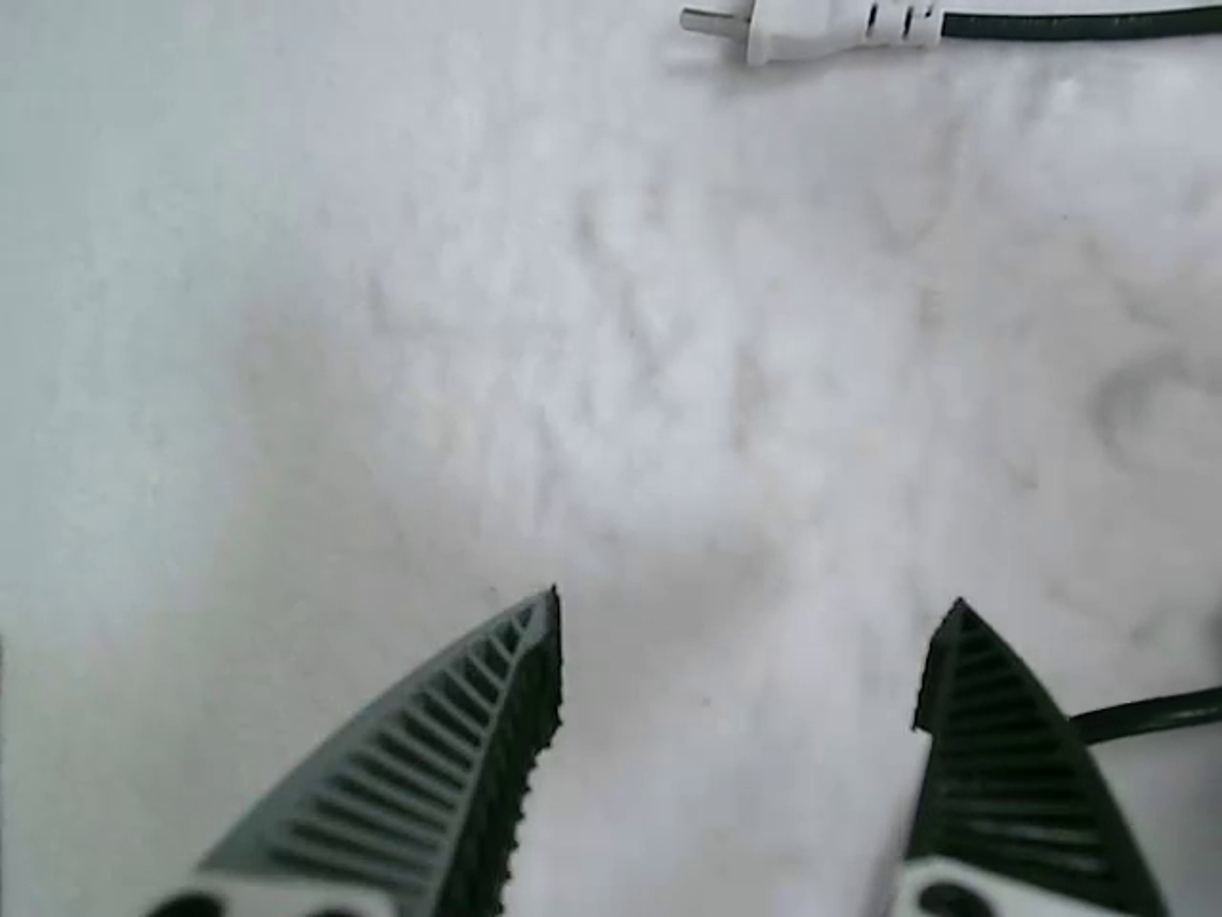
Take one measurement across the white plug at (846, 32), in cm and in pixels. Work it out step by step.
Actual span ≈ 5.2 cm
Edge pixels: (692, 32), (940, 32)
Apparent span = 940 - 692 = 248 px
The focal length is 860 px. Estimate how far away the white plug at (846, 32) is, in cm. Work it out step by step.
Distance from the camera = focal length * actual span / apparent span = 860 * 5.2 / 248 = 18.0 cm
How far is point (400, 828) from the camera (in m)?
0.084
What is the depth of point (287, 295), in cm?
20.4
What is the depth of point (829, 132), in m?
0.179
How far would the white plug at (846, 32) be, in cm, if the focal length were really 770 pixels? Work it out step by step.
Distance from the camera = focal length * actual span / apparent span = 770 * 5.2 / 248 = 16.1 cm
